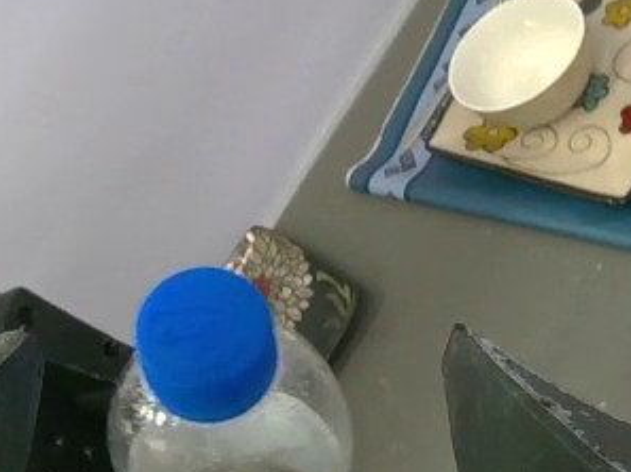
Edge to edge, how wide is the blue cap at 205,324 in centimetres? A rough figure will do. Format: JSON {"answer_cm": 3}
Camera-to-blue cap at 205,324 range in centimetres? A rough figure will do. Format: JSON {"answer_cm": 17}
